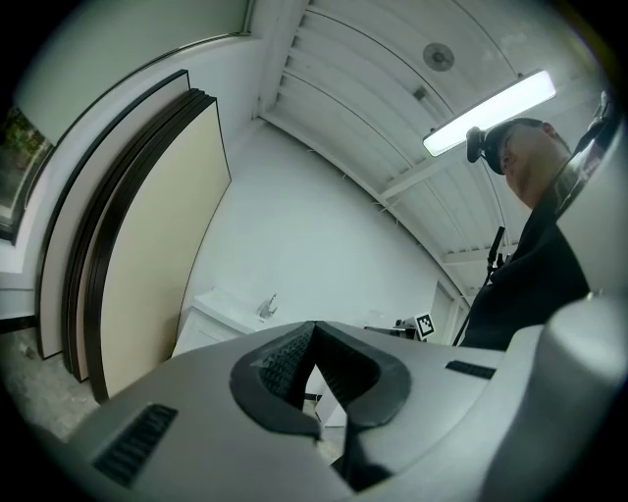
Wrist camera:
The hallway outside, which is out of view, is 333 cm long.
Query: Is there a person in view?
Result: Yes, a person is visible on the right.
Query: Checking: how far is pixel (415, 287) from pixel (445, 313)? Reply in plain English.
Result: The segment joining pixel (415, 287) and pixel (445, 313) has a length of 6.4 feet.
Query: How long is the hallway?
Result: The hallway is 333 cm long.
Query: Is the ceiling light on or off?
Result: On
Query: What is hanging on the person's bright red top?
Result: The top is black, not red.
